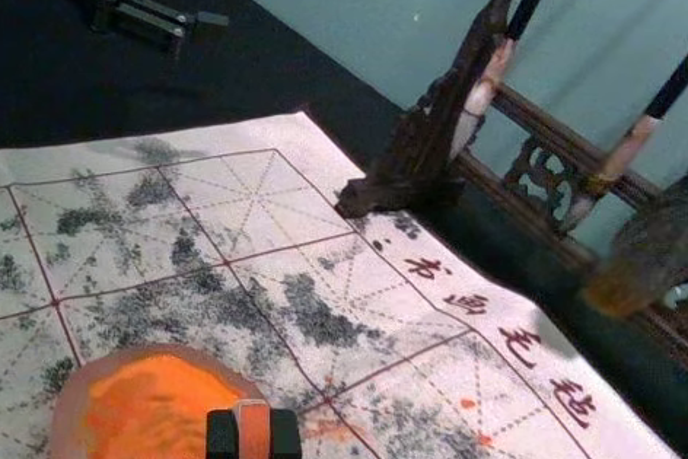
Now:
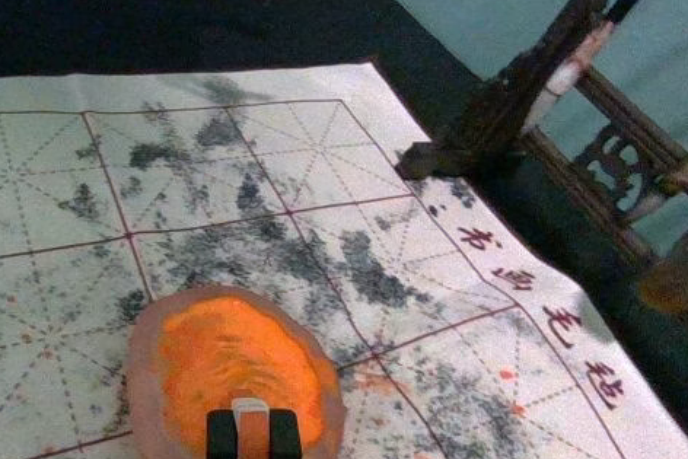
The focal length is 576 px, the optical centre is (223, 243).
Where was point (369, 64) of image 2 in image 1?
[301, 113]
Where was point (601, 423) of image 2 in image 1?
[576, 444]
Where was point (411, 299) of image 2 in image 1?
[362, 336]
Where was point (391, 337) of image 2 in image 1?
[342, 378]
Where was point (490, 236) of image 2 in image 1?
[438, 264]
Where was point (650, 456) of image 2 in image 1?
out of view
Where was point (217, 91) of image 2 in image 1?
[149, 152]
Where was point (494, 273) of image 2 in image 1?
[446, 300]
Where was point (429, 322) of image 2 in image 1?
[381, 358]
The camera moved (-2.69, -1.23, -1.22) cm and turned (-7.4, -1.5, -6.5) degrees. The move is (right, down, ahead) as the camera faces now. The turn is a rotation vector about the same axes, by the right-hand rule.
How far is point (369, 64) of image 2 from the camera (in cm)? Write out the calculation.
Match in image 1: (301, 113)
Lens distortion: small
With the camera's turn undone = (301, 113) rotated by (7.4, 1.5, 6.5) degrees = (339, 43)
Parallax in x = 339 − 369 = -30 px
Pixels from centre = 339 − 223 = 116 px
Depth = (focal length × move right − pixels from centre × move ahead) ÷ parallax = (576 × (-2.69) − 116 × (-1.22)) ÷ (-30) = (-1549.44 − (-141.52)) ÷ (-30) = -1407.92 ÷ (-30) = 46.9 cm
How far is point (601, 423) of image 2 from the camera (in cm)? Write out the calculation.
Match in image 1: (576, 444)
Lens distortion: small
With the camera's turn undone = (576, 444) rotated by (7.4, 1.5, 6.5) degrees = (562, 404)
Parallax in x = 562 − 601 = -39 px
Pixels from centre = 562 − 223 = 339 px
Depth = (focal length × move right − pixels from centre × move ahead) ÷ parallax = (576 × (-2.69) − 339 × (-1.22)) ÷ (-39) = (-1549.44 − (-413.58)) ÷ (-39) = -1135.86 ÷ (-39) = 29.1 cm
